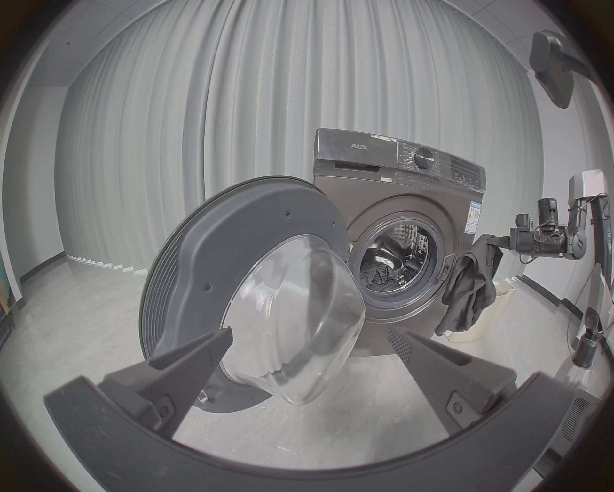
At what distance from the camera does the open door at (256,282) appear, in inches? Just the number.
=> 7.7
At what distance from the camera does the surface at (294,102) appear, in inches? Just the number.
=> 30.2
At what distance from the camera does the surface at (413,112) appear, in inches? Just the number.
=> 29.3
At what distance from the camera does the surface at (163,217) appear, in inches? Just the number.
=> 37.8
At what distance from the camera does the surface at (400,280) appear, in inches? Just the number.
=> 26.7
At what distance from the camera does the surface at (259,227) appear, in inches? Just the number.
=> 7.4
